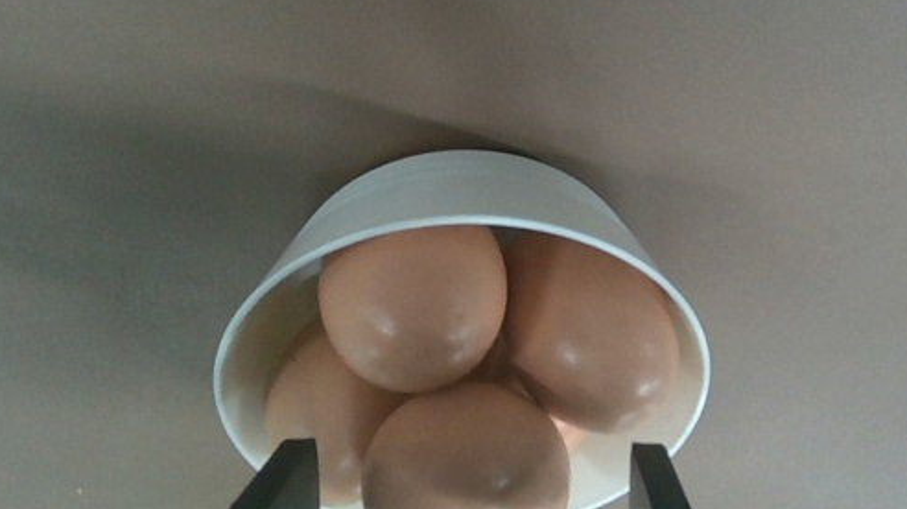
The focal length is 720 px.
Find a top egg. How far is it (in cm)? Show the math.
Position in the image: (465, 482)
Edge pixels: (364, 483), (568, 483)
Span in pixels = 568 − 364 = 204 px
Real span ≈ 4.4 cm
Depth = focal length × real span ÷ span in pixels = 720 × 4.4 ÷ 204 = 15.5 cm
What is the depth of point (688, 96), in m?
0.180
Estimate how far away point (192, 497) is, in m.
0.265
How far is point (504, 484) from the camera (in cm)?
14.3
